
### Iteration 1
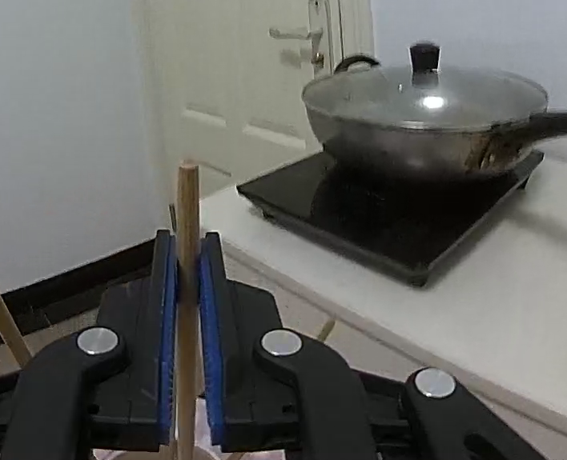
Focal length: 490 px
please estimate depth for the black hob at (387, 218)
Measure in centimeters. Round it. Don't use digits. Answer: Fifty-three centimetres.
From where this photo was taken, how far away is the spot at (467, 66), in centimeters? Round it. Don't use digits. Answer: Seventy-eight centimetres.
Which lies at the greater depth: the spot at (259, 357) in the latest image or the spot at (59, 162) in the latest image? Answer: The spot at (59, 162) in the latest image.
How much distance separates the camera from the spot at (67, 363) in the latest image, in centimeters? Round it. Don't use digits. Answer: Seven centimetres.

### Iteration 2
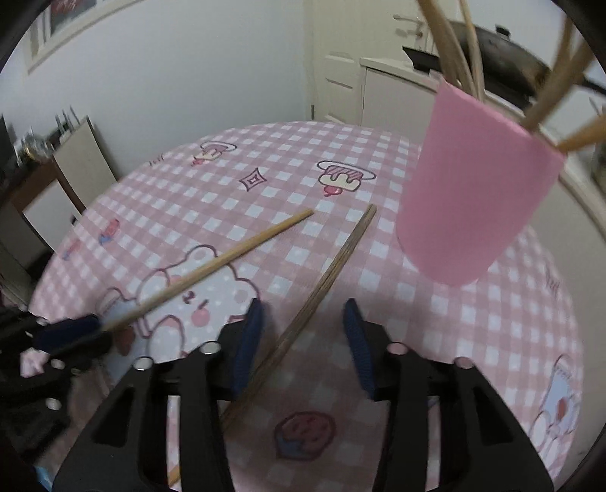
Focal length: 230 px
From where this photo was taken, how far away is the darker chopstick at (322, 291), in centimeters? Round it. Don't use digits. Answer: Thirteen centimetres.

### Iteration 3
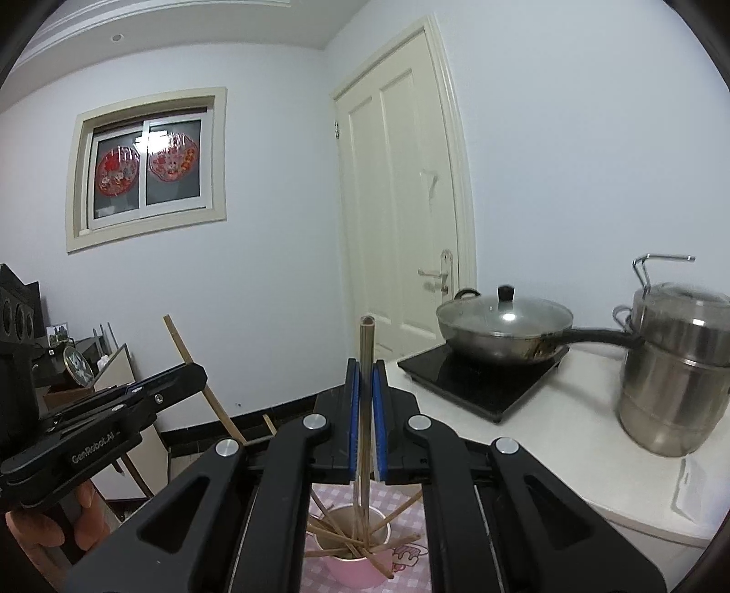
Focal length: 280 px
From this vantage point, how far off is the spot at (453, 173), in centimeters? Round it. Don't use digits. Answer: Eighty-nine centimetres.

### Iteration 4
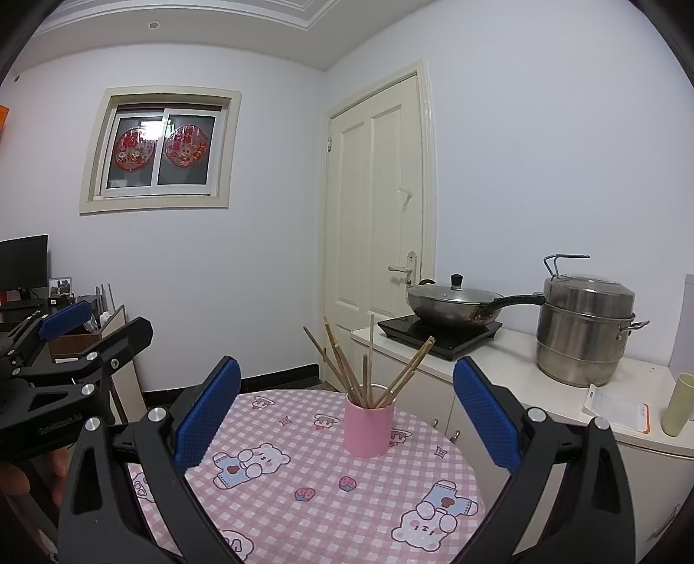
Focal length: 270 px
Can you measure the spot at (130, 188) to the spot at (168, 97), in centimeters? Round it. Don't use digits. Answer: Sixty-six centimetres.
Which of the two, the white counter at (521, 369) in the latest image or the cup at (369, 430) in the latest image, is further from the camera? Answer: The white counter.
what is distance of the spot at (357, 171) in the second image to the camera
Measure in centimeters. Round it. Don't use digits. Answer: Twenty centimetres.
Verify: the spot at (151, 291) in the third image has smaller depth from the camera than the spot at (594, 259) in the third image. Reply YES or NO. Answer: NO.
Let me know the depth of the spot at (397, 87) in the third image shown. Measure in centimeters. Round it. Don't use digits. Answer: One hundred one centimetres.
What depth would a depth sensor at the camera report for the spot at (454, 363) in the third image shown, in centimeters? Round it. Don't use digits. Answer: Fifty-nine centimetres.
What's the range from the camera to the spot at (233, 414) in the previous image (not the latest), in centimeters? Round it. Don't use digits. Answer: One hundred fifty-two centimetres.
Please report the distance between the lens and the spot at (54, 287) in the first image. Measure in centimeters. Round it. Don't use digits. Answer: One hundred sixty-eight centimetres.
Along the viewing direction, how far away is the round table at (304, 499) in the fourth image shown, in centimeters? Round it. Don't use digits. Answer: Twenty-eight centimetres.
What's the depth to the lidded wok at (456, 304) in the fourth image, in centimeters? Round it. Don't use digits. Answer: Sixty-seven centimetres.
